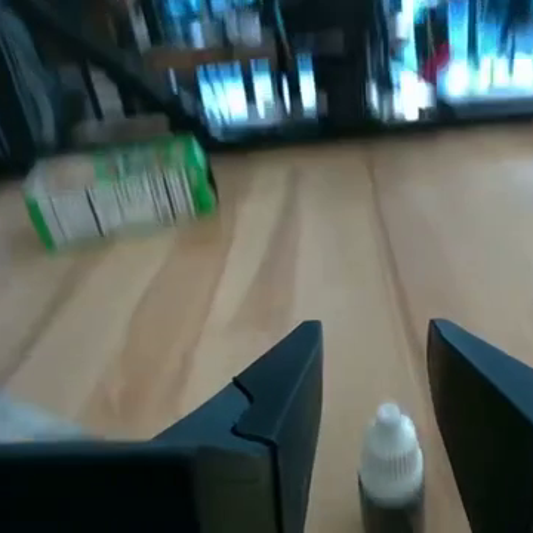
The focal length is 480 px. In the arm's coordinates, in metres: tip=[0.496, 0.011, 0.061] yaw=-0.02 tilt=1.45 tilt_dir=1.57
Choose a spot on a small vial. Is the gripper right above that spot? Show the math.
Small vial: at (388, 459)
Where the gripper would land: (396, 439)
Error right in the picture ≈ -0.002 m
Error up in the picture ≈ -0.003 m
Picture right, in the arm's axes = (cos(yaw), sin(yaw)) = (cos(-0.02), sin(-0.02)) = (1.000, -0.020)
Picture up, in the arm's axes = (-sin(yaw), cos(yaw)) = (0.020, 1.000)
Move = error right × picture right + error up × picture up = -0.002 × (1.000, -0.020) + (-0.003) × (0.020, 1.000) = (-0.002, -0.003) m
Target = tip + move = (0.496, 0.011) + (-0.002, -0.003) = (0.494, 0.008) m
Length of the move = √((-0.002)² + (-0.003)²) = 0.004 m
Lined up (within 0.02 m)? 0.004 < 0.02, so yes
